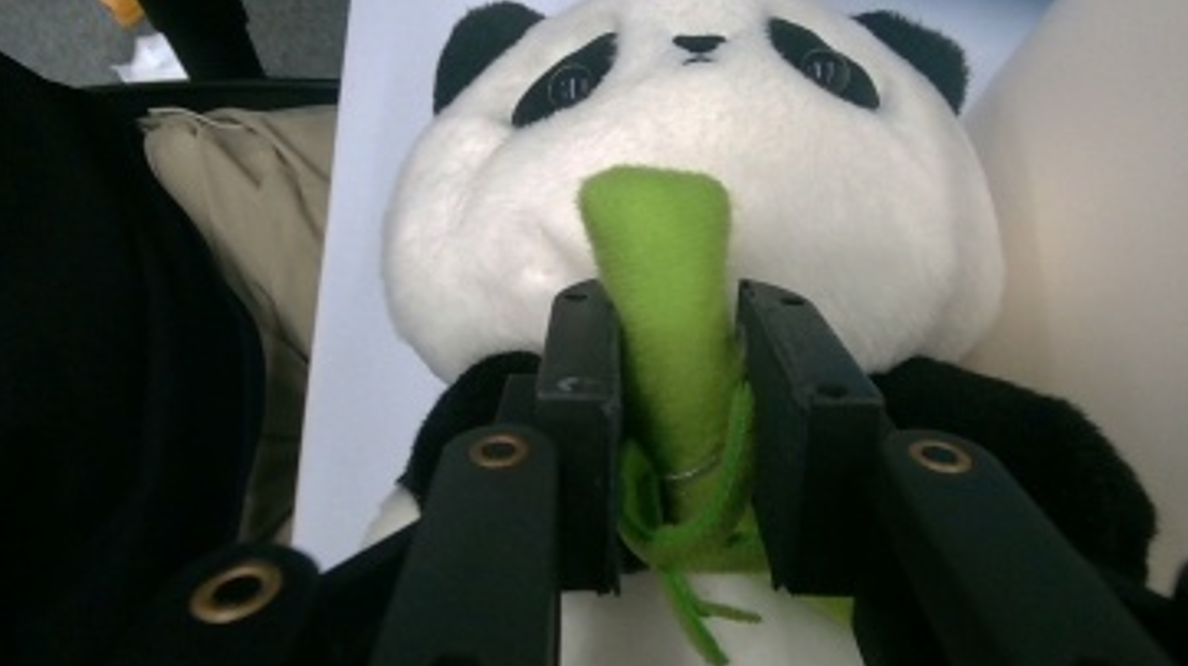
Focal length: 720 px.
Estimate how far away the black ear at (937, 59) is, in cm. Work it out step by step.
Actual span ≈ 2.9 cm
Edges: (882, 10), (968, 87)
Apparent span = √((968 − 882)² + (87 − 10)²) = 115 px
Distance = focal length × actual span ÷ apparent span = 720 × 2.9 ÷ 115 = 18.2 cm
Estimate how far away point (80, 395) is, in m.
0.262
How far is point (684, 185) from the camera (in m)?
0.093
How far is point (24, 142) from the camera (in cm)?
27.0
